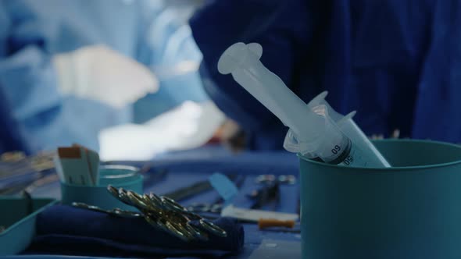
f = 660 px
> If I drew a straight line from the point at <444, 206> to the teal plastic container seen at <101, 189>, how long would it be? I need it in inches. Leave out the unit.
16.3
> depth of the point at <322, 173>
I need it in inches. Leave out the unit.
24.6
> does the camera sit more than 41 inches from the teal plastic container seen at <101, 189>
No
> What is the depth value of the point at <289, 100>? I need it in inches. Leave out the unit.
24.9
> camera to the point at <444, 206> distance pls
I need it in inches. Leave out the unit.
24.0
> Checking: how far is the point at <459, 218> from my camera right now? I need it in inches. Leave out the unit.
24.4
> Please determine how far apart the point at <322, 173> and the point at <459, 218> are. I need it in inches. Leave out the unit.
5.3
